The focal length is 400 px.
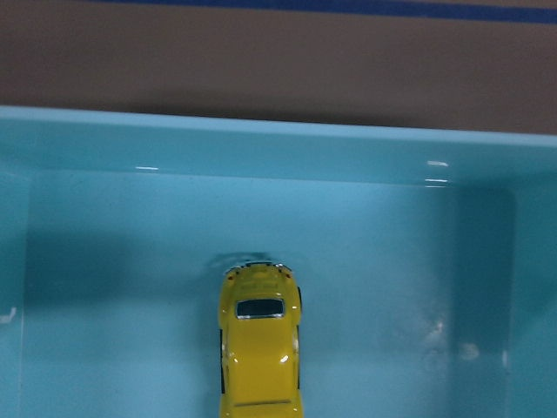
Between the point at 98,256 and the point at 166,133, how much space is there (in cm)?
12.3

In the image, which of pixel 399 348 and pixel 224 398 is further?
pixel 399 348

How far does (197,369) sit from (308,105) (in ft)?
0.570

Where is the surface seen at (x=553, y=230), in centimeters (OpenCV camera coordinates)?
(15.2, 1.3, 22.1)

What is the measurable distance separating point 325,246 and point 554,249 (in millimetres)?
126

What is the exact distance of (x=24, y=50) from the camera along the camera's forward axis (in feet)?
0.785

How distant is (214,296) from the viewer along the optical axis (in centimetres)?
24.1

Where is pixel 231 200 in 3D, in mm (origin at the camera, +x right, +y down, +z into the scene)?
(-28, -4, 243)

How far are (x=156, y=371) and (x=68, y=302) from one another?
0.066 m

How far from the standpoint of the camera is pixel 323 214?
0.246m

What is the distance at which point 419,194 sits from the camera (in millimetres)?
248

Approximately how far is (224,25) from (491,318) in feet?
0.803

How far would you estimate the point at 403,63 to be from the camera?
0.826ft

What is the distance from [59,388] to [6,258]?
82mm

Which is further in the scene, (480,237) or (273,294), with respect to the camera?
(480,237)

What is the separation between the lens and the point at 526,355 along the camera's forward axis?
0.771ft

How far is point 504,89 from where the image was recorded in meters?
0.254

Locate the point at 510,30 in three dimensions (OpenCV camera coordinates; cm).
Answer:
(14.8, -11.3, 25.4)

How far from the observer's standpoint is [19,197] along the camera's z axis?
231mm

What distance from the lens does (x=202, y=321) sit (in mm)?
241

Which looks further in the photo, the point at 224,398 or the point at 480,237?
the point at 480,237
